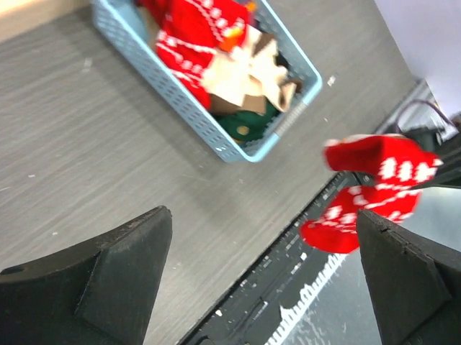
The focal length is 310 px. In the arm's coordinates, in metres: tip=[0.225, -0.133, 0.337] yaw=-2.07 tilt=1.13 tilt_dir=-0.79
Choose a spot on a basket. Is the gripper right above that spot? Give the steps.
Basket: at (116, 16)
Spot straight below the gripper: (141, 224)
Error right in the image ≈ -0.059 m
Error up in the image ≈ 0.236 m
Image right, in the arm's axes = (cos(yaw), sin(yaw)) = (cos(-2.07), sin(-2.07)) = (-0.479, -0.878)
Image up, in the arm's axes = (-sin(yaw), cos(yaw)) = (0.878, -0.479)
Move = error right · image right + error up · image up = -0.059 · (-0.479, -0.878) + 0.236 · (0.878, -0.479) = (0.235, -0.061) m
New position = tip + move = (0.225, -0.133) + (0.235, -0.061) = (0.460, -0.194) m
Length of the move = √(0.235² + (-0.061)²) = 0.243 m
Lined up (within 0.02 m)? 0.243 ≥ 0.02, so no
